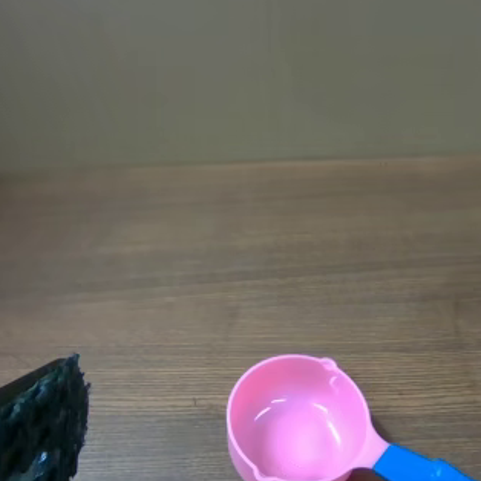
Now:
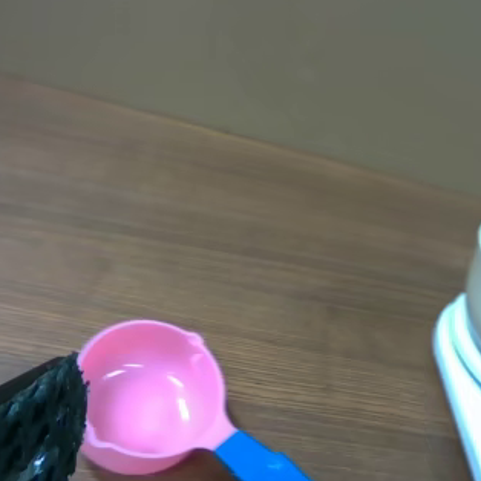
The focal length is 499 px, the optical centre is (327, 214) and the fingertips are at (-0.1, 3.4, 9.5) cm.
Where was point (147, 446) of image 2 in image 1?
[309, 474]
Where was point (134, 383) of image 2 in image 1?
[283, 417]
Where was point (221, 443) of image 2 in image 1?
[377, 460]
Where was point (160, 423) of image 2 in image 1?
[315, 450]
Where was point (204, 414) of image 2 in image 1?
[354, 434]
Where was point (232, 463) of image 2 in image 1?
[392, 478]
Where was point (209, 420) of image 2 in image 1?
[360, 439]
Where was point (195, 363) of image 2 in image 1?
[334, 387]
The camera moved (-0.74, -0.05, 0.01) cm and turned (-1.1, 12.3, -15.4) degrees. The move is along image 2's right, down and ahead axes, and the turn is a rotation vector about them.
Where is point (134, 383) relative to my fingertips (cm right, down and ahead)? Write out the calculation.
In image 1: (283, 417)
Lens distortion: small, but there's too little parallax to triangulate reliably
Depth by eye: about 26.7 cm
Right of the camera: about -10.4 cm
Down from the camera: about 9.2 cm
Offset = (right, down, depth) - fingertips = (-10.4, 9.2, 26.7) - (-0.1, 3.4, 9.5) = (-10.3, 5.8, 17.2) cm
If I closed now, would that point be between the fingertips? no
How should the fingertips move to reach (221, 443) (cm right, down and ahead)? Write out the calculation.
In image 1: (377, 460)
Lens distortion: small, but there's too little parallax to triangulate reliably
Depth by eye: about 23.7 cm
Right of the camera = (x - centre x) * depth / focal length = (221 - 327) * 23.7 / 499 = -5.0 cm
Down from the camera = (y - centre y) * depth / focal length = (443 - 214) * 23.7 / 499 = 10.9 cm
Offset = (right, down, depth) - fingertips = (-5.0, 10.9, 23.7) - (-0.1, 3.4, 9.5) = (-4.9, 7.5, 14.2) cm
If I closed now, would that point be between the fingertips? no
